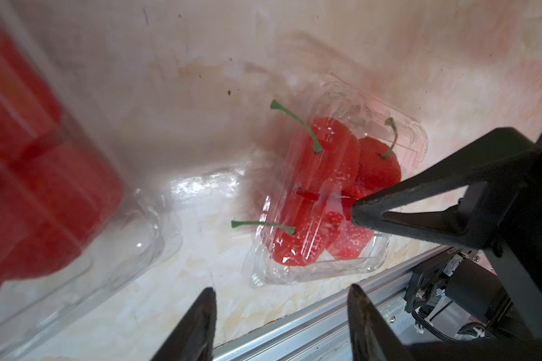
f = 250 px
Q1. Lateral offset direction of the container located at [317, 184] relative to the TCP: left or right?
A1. right

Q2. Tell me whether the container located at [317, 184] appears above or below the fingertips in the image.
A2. above

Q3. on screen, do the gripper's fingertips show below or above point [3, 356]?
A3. above

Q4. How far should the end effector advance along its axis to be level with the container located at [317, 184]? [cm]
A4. 4.9

